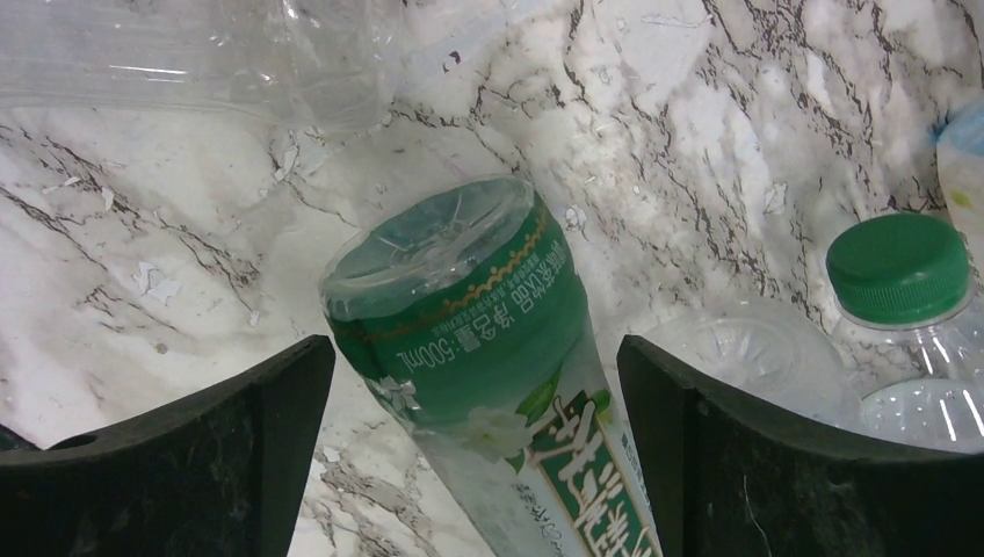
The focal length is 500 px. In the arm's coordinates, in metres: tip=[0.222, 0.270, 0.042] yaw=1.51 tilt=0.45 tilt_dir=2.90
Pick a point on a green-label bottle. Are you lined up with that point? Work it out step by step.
Green-label bottle: at (456, 301)
Spot straight below the gripper: (472, 343)
Offset right in the image ≈ -0.005 m
Offset up in the image ≈ 0.034 m
Image right, in the arm's axes = (cos(yaw), sin(yaw)) = (cos(1.51), sin(1.51)) = (0.061, 0.998)
Image up, in the arm's axes = (-sin(yaw), cos(yaw)) = (-0.998, 0.061)
Move = offset right * image right + offset up * image up = -0.005 * (0.061, 0.998) + 0.034 * (-0.998, 0.061) = (-0.034, -0.003) m
New position = tip + move = (0.222, 0.270) + (-0.034, -0.003) = (0.188, 0.267) m
Distance to move = sqrt((-0.034)^2 + (-0.003)^2) = 0.034 m
Lined up (within 0.02 m)? 0.034 >= 0.02, so no
